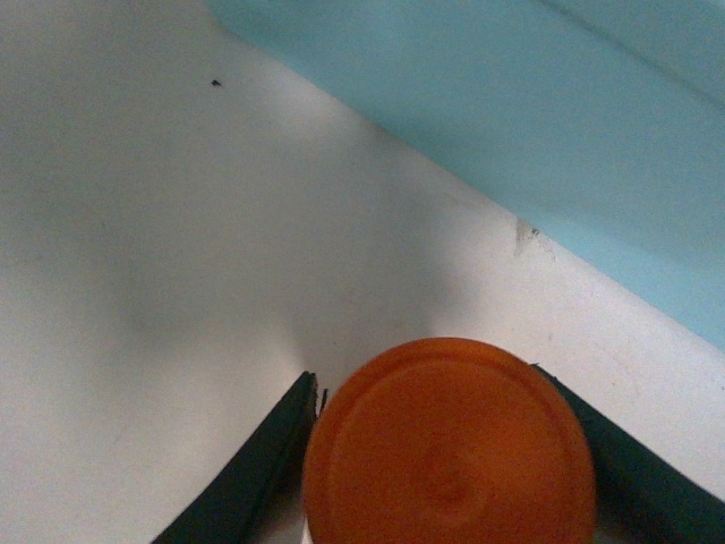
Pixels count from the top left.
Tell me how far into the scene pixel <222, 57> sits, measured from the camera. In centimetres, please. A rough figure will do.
16 cm

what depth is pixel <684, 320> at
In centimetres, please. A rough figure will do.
15 cm

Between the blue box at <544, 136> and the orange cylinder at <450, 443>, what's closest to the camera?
the orange cylinder

